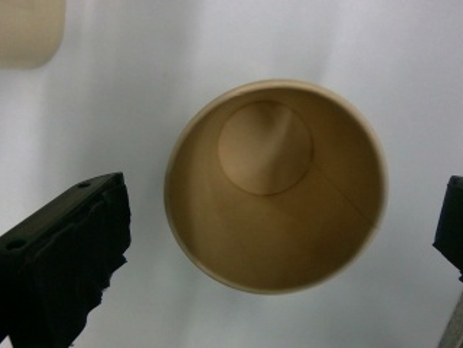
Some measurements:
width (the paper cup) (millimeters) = 71
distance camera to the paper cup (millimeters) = 183
